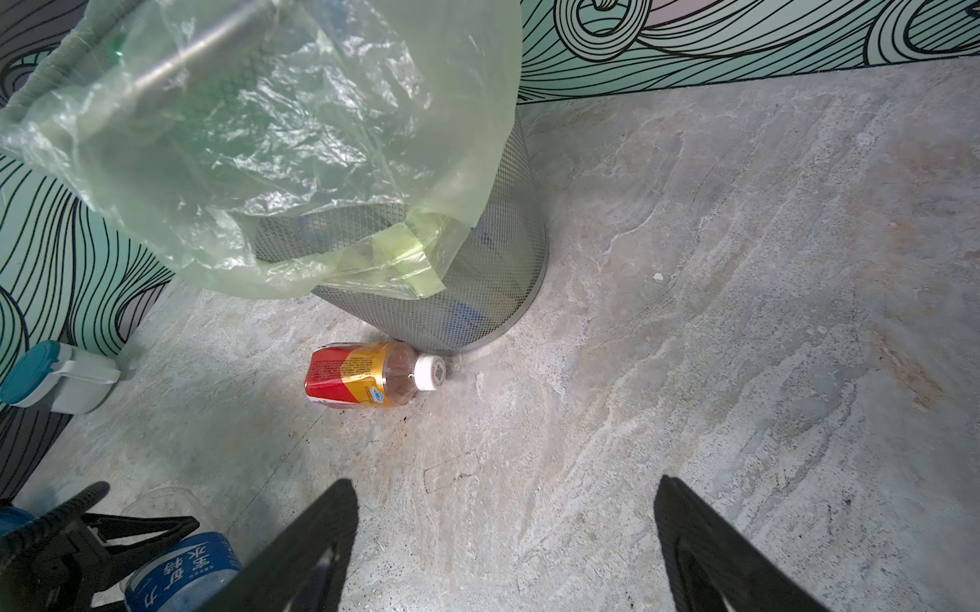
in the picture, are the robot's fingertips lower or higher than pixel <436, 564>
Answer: In the picture, the robot's fingertips appear higher than pixel <436, 564>.
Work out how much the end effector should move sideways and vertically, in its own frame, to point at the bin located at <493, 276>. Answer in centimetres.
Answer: The gripper should go 0.5 centimetres left and 2.2 centimetres down.
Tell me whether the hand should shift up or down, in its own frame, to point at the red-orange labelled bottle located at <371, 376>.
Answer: Move the gripper down.
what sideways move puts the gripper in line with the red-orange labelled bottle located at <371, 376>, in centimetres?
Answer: My estimate is 11.5 centimetres left.
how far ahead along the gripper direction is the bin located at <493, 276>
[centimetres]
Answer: 20.3 centimetres forward.
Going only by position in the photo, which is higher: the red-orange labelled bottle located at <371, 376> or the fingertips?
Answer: In the photo, the red-orange labelled bottle located at <371, 376> appears higher than the fingertips.
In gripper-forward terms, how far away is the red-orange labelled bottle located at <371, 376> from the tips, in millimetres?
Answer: 186 millimetres from the fingertips.
